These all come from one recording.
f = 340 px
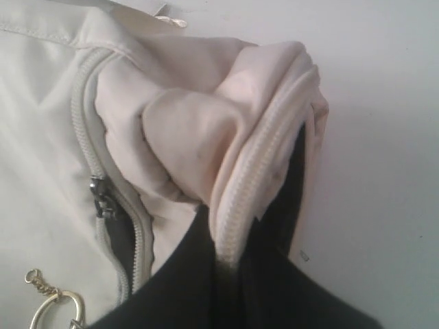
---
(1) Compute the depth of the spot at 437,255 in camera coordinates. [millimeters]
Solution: ~228mm
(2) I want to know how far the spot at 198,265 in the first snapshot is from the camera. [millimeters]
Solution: ~81mm
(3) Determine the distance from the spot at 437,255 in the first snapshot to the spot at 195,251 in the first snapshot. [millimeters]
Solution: ~212mm
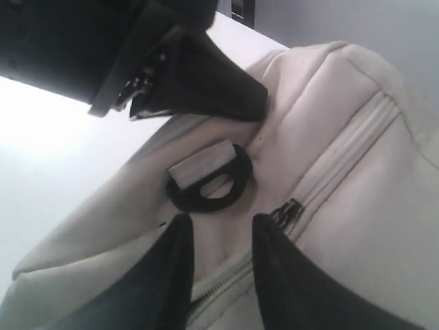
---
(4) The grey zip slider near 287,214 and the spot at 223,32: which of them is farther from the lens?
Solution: the spot at 223,32
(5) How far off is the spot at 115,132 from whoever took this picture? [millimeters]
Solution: ~377mm
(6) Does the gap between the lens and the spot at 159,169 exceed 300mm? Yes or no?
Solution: no
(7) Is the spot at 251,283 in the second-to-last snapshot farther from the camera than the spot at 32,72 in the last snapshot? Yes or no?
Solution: no
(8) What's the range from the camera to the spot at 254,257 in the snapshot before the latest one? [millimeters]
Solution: ~85mm
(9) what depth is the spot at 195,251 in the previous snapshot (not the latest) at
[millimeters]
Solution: ~87mm
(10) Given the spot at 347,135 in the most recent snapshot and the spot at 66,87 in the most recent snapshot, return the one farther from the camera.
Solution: the spot at 347,135 in the most recent snapshot
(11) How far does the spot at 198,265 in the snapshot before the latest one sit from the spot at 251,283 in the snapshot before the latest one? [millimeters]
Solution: ~14mm
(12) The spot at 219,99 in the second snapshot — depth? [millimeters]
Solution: ~172mm
